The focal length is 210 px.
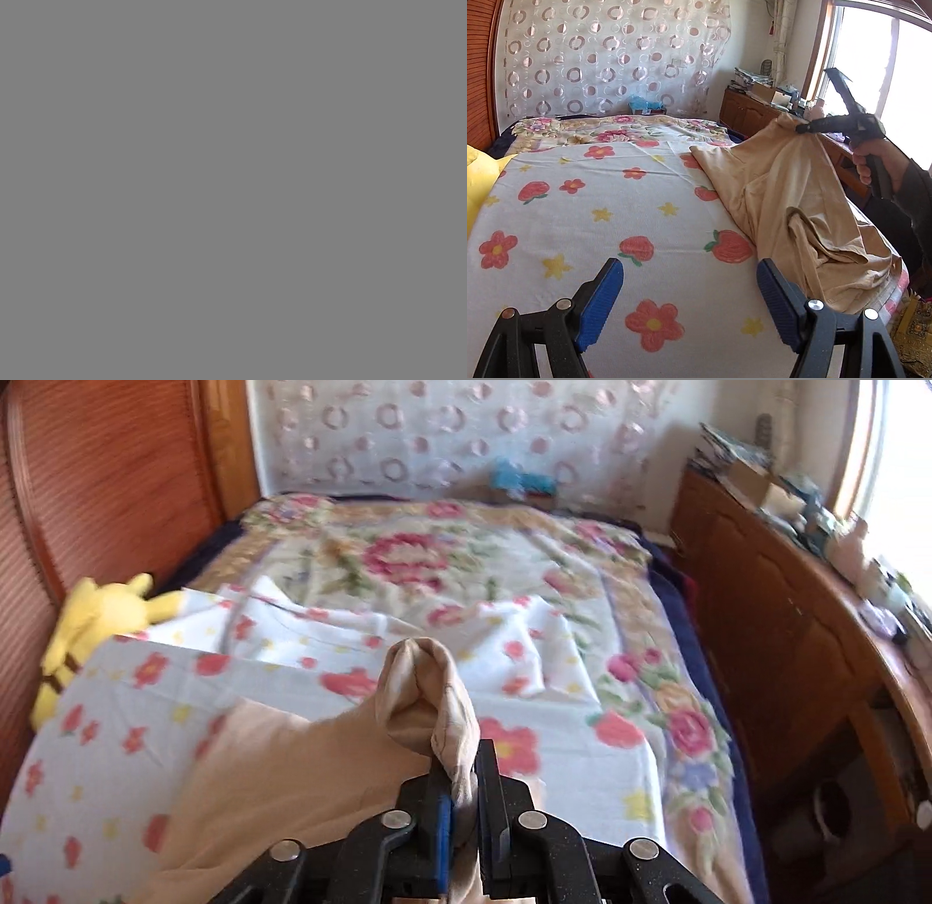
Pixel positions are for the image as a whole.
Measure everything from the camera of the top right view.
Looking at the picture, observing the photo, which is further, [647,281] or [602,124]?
[602,124]

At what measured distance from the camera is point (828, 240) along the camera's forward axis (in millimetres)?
216

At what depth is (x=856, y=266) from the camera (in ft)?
0.605

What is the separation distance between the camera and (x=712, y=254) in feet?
0.661

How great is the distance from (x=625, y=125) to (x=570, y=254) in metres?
1.134

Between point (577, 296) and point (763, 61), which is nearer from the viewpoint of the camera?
point (577, 296)

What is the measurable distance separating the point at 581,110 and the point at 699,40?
4.141 ft

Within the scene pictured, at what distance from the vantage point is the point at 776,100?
1618mm

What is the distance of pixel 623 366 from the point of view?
0.096 meters

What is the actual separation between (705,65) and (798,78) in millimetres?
901

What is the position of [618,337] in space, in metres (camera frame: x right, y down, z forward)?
(-0.056, 0.102, 0.113)

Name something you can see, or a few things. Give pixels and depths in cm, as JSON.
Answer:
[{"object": "shirt", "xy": [783, 196], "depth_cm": 23.3}, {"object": "bed", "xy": [611, 224], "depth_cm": 20.1}]

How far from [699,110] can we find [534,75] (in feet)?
5.428

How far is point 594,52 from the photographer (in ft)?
4.532

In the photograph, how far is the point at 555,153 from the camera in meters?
0.293

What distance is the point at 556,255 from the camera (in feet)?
0.494

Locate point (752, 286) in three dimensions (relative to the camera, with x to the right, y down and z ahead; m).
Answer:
(0.050, 0.089, 0.177)

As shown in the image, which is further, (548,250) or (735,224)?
(735,224)
